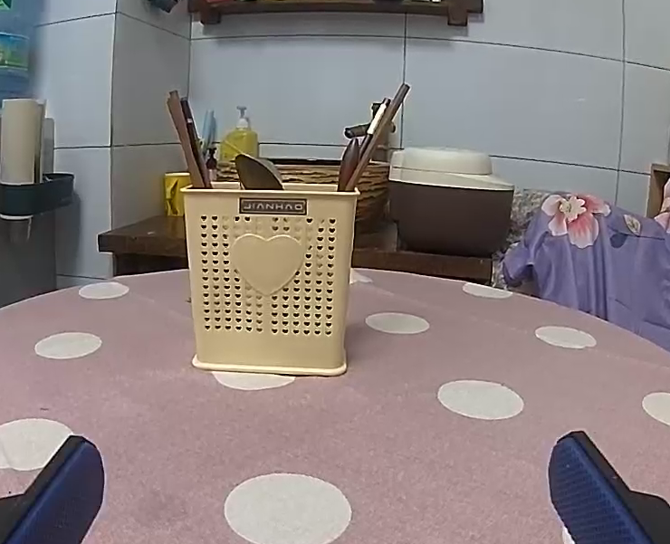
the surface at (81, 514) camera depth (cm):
9.2
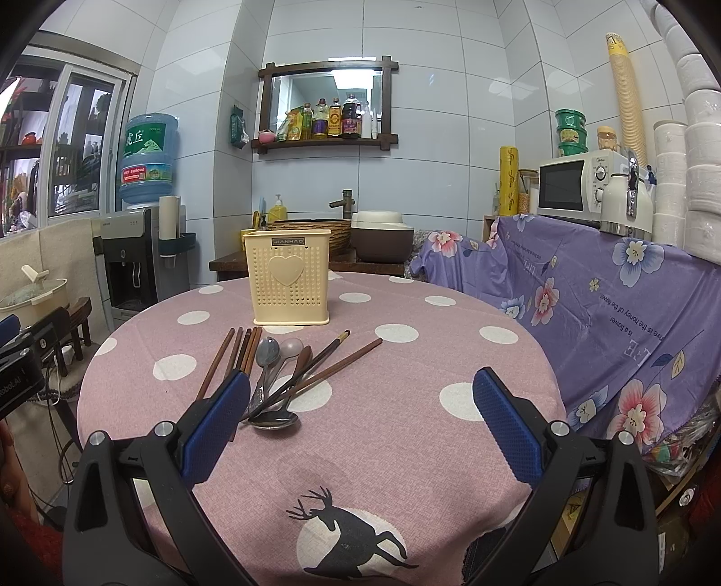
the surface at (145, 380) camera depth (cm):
26.3
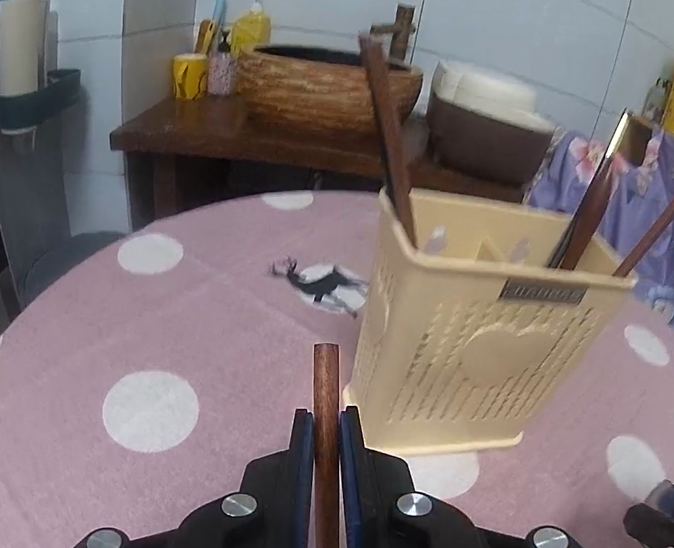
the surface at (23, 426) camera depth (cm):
23.0
